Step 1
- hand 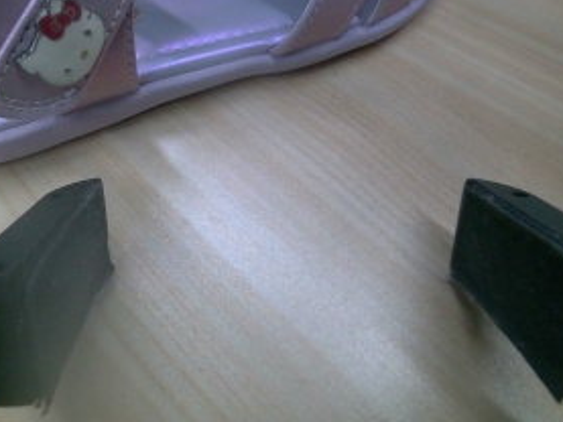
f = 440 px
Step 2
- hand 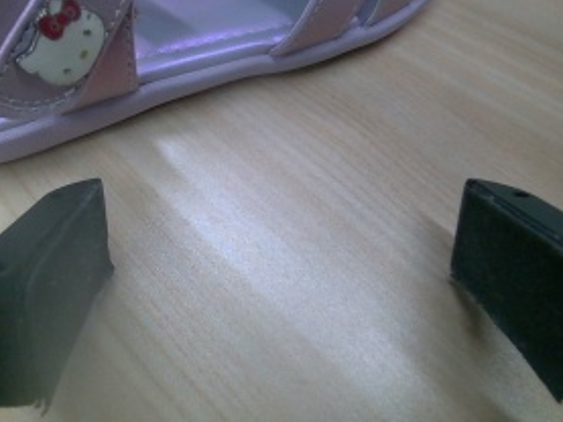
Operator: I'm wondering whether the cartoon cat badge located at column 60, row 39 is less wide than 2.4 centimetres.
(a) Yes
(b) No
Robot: a
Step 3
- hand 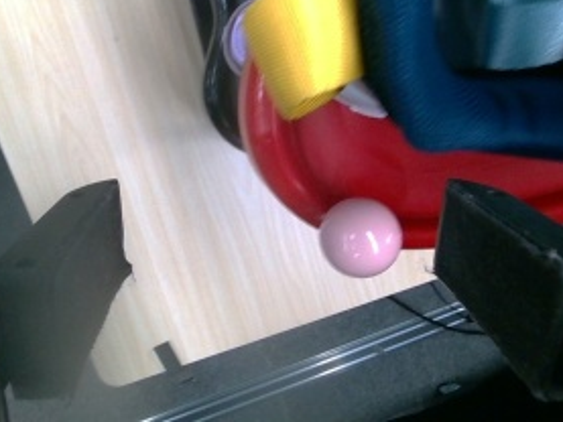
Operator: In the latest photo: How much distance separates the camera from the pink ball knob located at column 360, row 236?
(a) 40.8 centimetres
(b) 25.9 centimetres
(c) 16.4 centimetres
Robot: c
